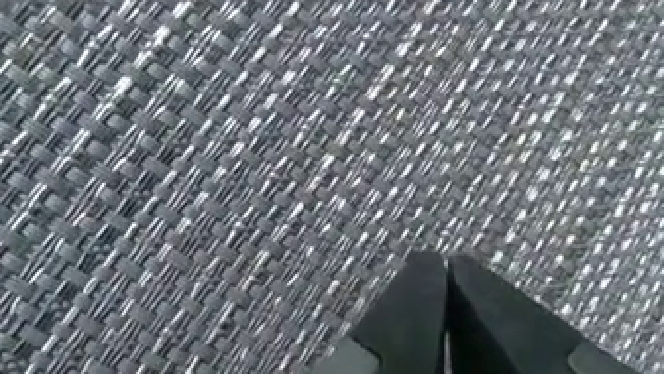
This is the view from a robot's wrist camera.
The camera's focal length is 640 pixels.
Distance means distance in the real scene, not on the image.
How far is the point at 89,178 to the point at 570,367? Answer: Approx. 77 millimetres
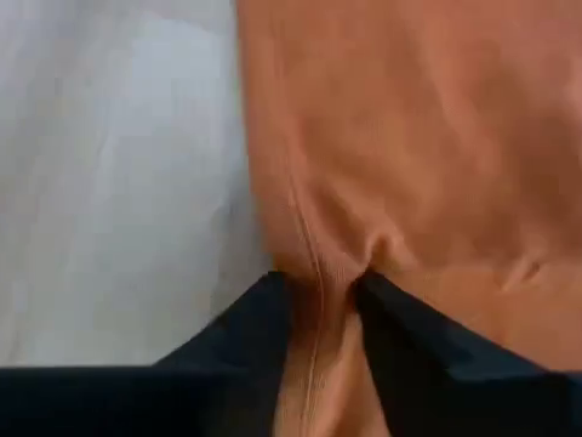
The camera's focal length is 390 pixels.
How far is the point at 571,191 to the point at 218,98? Answer: Approx. 106 millimetres
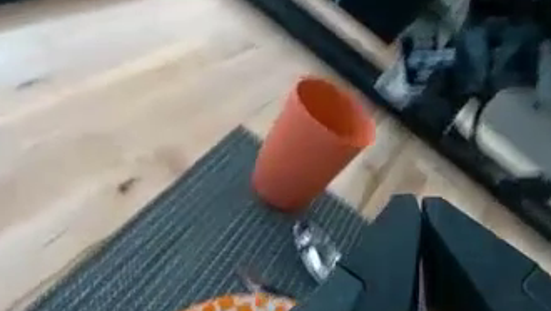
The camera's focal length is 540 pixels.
How far is the point at 329,285 to the point at 182,164? Answer: Approx. 416 millimetres
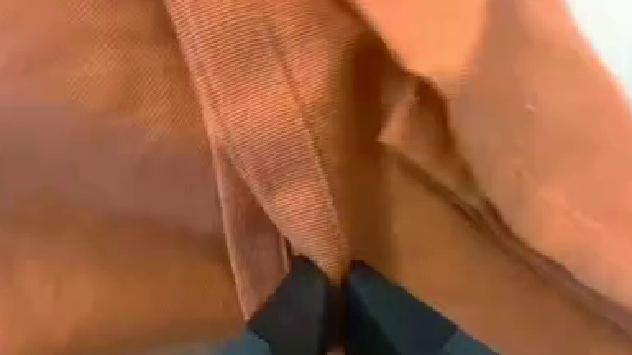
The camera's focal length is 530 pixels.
How far is the point at 417,41 to the point at 516,189? Answer: Approx. 39 millimetres
